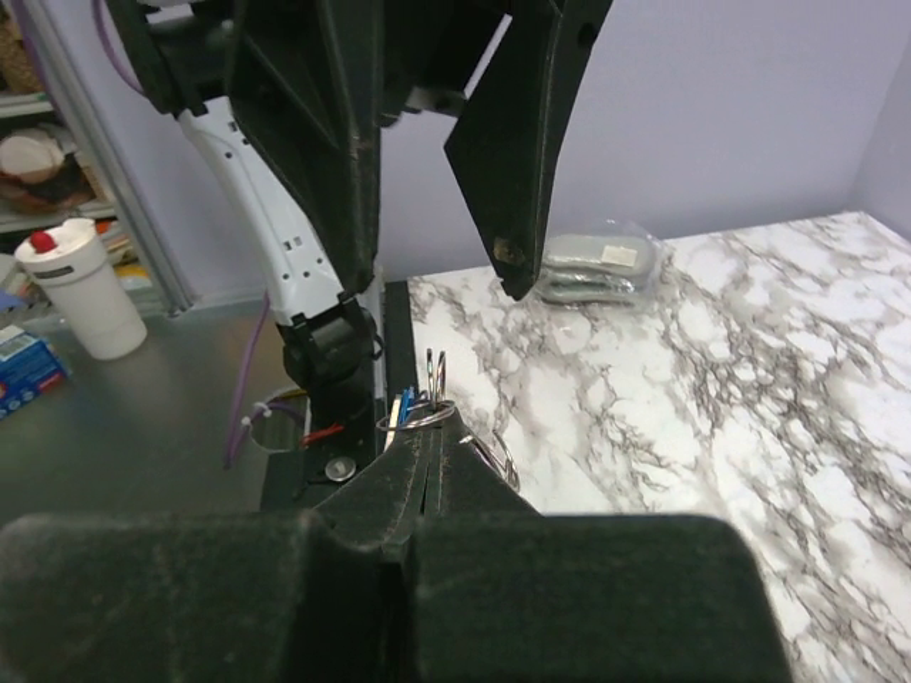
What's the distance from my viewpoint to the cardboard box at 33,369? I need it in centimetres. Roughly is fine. 68 cm
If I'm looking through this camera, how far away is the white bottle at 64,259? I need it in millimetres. 637 mm
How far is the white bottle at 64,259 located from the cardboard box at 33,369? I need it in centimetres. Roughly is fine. 15 cm
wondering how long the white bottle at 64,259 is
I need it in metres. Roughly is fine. 0.17 m
